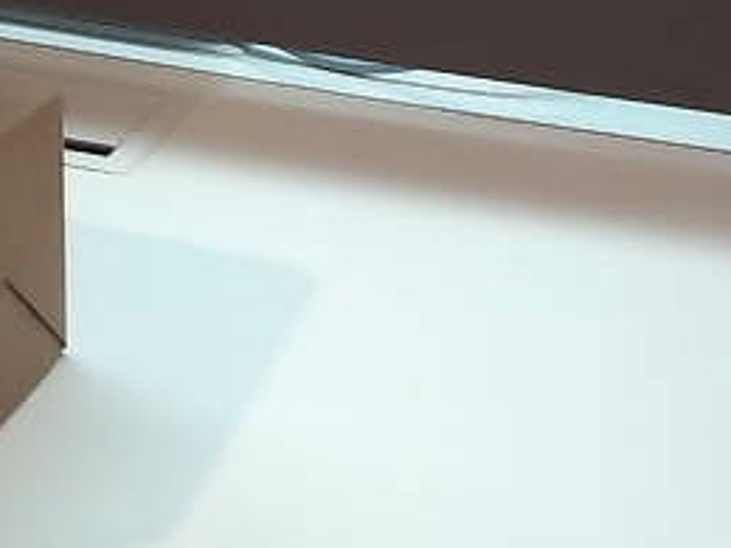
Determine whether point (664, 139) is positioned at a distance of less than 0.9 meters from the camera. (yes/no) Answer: yes
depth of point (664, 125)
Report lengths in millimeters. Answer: 699 millimeters
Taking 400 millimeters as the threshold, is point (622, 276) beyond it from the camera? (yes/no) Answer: yes
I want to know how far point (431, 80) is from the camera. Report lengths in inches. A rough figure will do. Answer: 28 inches
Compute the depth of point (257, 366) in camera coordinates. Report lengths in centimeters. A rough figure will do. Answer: 43 centimeters
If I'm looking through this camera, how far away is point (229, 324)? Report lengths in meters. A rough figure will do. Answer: 0.46 meters
